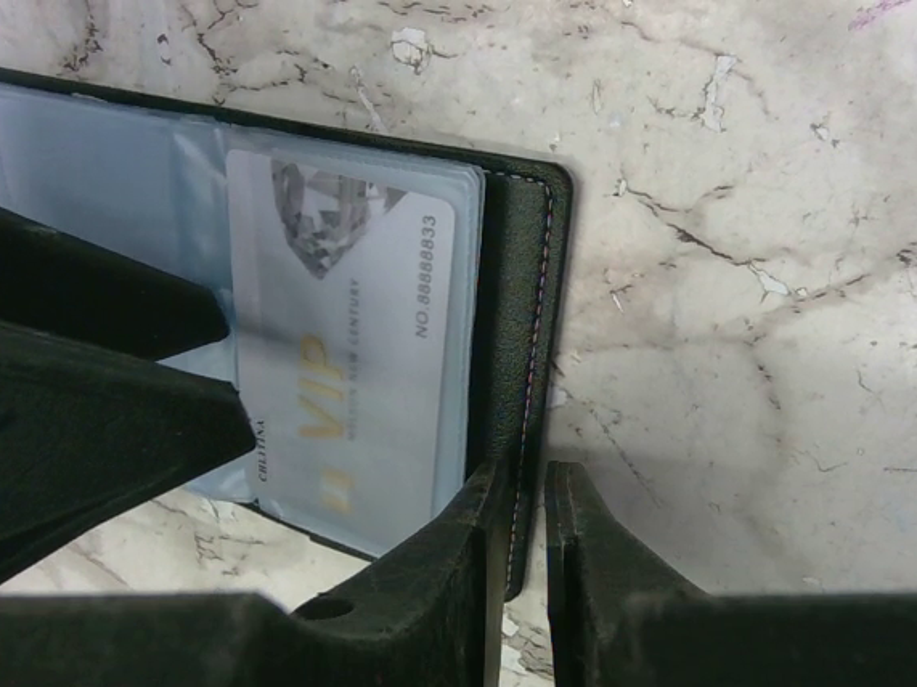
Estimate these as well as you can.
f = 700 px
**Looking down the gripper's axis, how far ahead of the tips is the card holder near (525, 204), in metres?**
0.030

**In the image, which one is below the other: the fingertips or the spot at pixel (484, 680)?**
the spot at pixel (484, 680)

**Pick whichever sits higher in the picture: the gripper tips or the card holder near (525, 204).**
the card holder near (525, 204)

